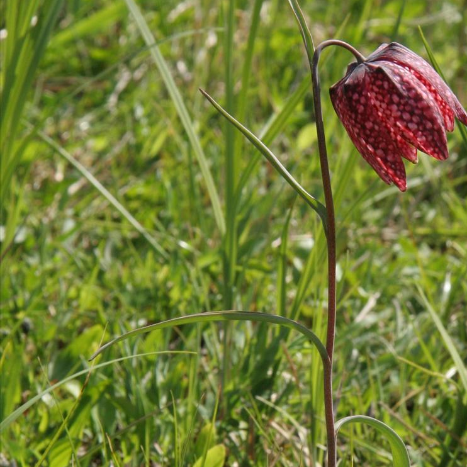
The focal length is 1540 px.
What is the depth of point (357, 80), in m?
0.424
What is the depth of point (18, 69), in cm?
62.7
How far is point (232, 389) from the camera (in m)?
0.642
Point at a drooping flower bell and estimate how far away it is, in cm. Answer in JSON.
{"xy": [395, 111], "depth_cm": 42.4}
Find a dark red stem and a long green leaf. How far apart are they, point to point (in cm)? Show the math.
Dark red stem: pixel (328, 394), depth ≈ 44.7 cm
Long green leaf: pixel (222, 318), depth ≈ 43.0 cm
Gap across the image ≈ 3.6 cm
Depth gap = 44.7 − 43.0 = 1.7 cm
Total distance = √(gap across the image² + depth gap²) = √(3.6² + 1.7²) = 4.0 cm
